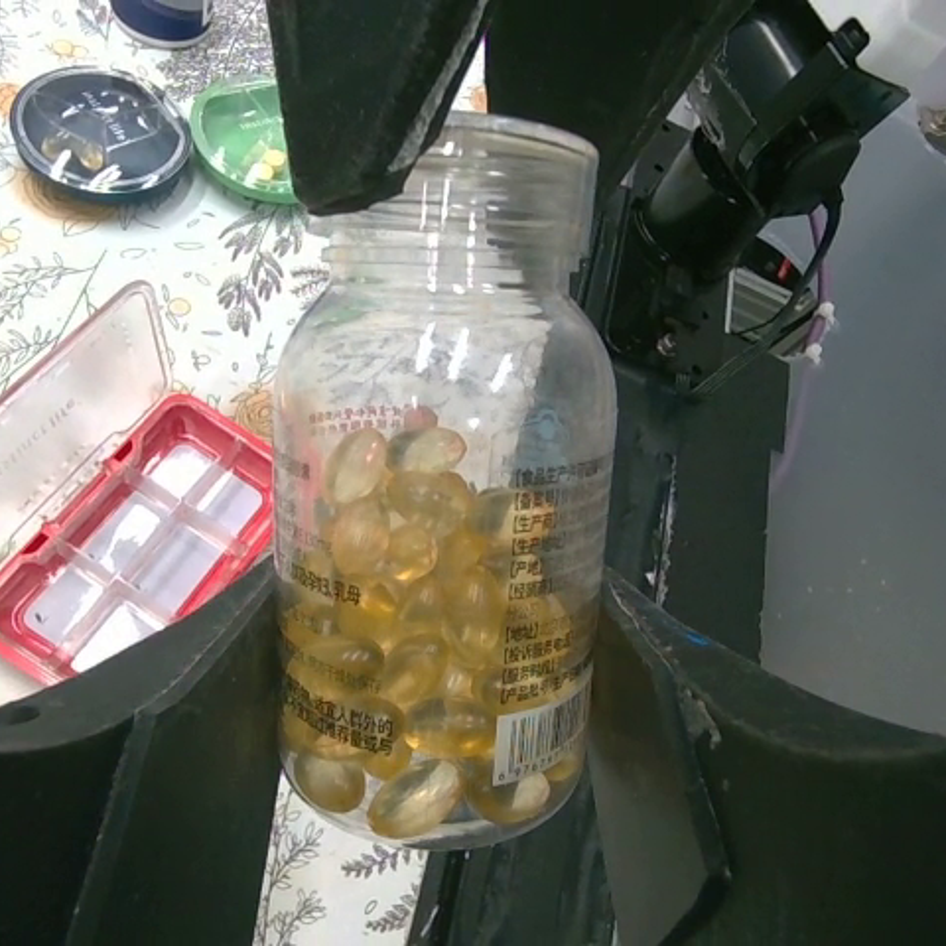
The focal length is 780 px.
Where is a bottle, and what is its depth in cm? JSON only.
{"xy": [448, 393], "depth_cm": 9.6}
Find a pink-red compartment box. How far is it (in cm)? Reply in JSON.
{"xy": [101, 501], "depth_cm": 28.0}
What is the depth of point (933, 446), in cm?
45.4
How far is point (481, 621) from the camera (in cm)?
10.0
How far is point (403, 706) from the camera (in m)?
0.10
